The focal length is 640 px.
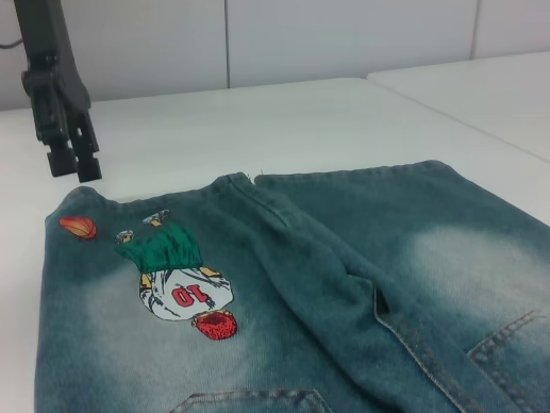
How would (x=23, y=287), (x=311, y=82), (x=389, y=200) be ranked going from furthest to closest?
1. (x=311, y=82)
2. (x=389, y=200)
3. (x=23, y=287)

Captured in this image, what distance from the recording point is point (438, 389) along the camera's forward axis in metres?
0.323

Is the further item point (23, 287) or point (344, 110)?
point (344, 110)

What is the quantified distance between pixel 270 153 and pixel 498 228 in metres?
0.245

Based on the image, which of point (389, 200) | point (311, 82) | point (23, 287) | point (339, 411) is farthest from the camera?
point (311, 82)

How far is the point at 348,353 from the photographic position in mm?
358

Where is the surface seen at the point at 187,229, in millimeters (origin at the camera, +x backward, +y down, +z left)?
(-518, 18, 70)

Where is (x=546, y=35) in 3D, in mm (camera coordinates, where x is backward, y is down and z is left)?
(-1028, -266, -421)

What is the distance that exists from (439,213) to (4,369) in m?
0.350

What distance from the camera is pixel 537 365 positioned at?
368 mm

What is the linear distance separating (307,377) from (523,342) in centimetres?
13.3

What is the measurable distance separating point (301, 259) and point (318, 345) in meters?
0.081

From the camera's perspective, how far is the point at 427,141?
0.694 meters

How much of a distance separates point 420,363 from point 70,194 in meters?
0.354

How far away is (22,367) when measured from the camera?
36.8cm

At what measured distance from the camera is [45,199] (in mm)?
569

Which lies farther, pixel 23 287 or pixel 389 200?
pixel 389 200

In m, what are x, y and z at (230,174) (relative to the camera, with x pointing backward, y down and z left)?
(-0.597, -0.030, 0.042)

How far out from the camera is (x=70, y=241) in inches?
19.44

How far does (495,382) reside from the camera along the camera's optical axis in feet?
1.179

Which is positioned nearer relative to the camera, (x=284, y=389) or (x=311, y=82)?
(x=284, y=389)

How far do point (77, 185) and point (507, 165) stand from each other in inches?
16.06

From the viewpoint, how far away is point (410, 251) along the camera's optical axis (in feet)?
1.596
